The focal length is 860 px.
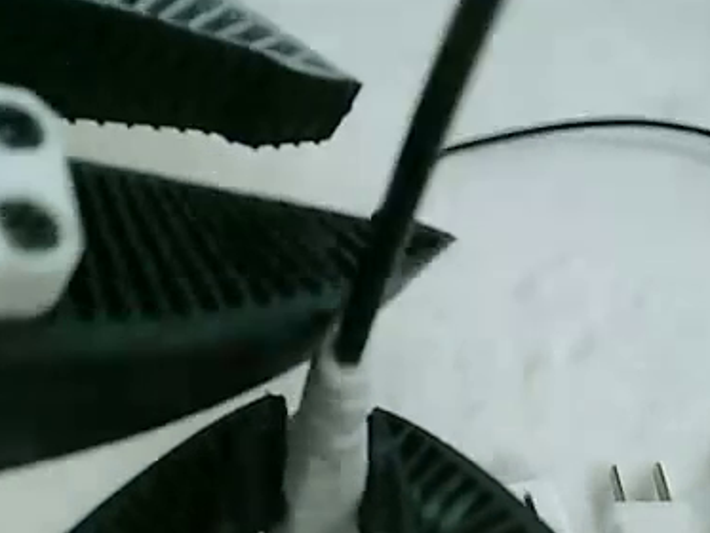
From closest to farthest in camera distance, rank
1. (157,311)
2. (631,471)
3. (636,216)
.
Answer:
(157,311)
(631,471)
(636,216)

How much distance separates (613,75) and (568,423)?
0.163 m

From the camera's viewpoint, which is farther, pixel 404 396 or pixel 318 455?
pixel 404 396

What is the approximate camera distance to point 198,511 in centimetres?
10.6

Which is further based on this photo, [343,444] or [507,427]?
[507,427]

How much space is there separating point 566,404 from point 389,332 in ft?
0.211

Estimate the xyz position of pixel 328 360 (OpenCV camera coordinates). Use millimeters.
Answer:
(-3, 12, 109)

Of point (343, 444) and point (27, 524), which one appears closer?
point (343, 444)

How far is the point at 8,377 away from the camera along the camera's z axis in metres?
0.078

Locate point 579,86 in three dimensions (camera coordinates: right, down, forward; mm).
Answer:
(93, -74, 365)

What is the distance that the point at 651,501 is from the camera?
0.849 feet

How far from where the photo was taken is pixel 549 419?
0.277 m

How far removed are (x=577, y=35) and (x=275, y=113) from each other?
0.995 feet

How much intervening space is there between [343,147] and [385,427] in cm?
24.3

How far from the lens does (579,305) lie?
300 mm

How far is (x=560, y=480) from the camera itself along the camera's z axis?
0.265m

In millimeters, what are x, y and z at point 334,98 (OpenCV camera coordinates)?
(-3, -22, 114)

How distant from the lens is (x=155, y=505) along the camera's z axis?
0.106 metres

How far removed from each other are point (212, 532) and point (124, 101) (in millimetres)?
54

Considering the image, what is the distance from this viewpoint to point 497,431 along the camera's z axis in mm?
277

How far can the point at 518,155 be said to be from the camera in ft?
1.134

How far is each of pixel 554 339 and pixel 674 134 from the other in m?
0.107

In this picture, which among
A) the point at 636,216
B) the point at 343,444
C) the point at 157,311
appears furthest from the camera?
the point at 636,216
